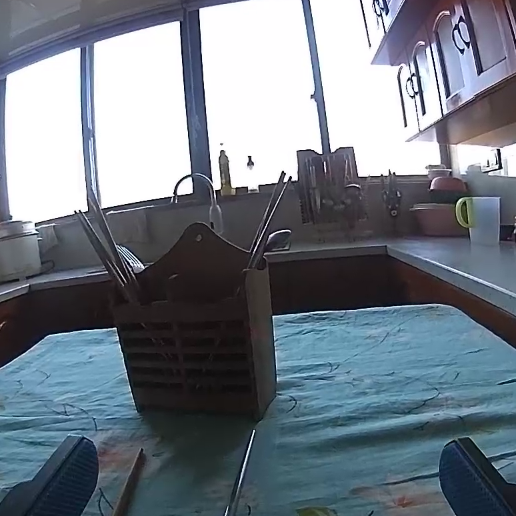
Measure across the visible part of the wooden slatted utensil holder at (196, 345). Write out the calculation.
Physical size ≈ 18.9 cm
Edge pixels: (185, 230), (200, 412)
Size in pixels = sqrt((200 - 185)^2 + (412 - 230)^2) = 183 px
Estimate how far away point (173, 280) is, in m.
0.37
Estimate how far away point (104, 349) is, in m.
0.64
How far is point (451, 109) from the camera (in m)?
1.18
